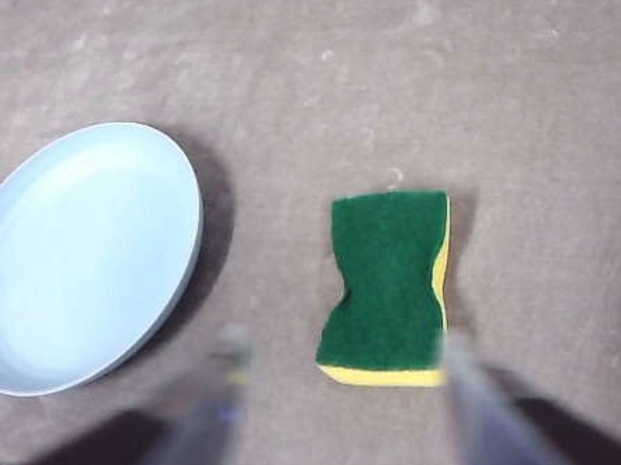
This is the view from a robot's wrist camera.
What's the distance from my viewpoint to the spot at (x=467, y=294)? Answer in a sentence.
The camera sees the spot at (x=467, y=294) at a depth of 34.0 cm.
Find the distance between the spot at (x=116, y=156) and the camera. Answer in a sentence.
The spot at (x=116, y=156) lies at roughly 48.3 cm from the camera.
Estimate depth: the spot at (x=252, y=100). Answer in a sentence.
The camera's distance to the spot at (x=252, y=100) comes out to 46.7 cm.
How far is the spot at (x=170, y=13) from me, looking through this camera? Answer in a sentence.
Looking through the camera, the spot at (x=170, y=13) is about 54.9 cm away.
Camera-wise, the spot at (x=394, y=144) or the spot at (x=418, y=371), which is closer? Answer in a sentence.
In the depth comparison of the spot at (x=394, y=144) and the spot at (x=418, y=371), the closer one is the spot at (x=418, y=371).
What depth does the camera see the spot at (x=298, y=141) at? Answer in a sentence.
The distance from the camera to the spot at (x=298, y=141) is 43.3 cm.
What is the Euclidean distance between the spot at (x=394, y=144) and the spot at (x=298, y=141)? Answer in a sentence.
The direct distance between the spot at (x=394, y=144) and the spot at (x=298, y=141) works out to 7.1 cm.
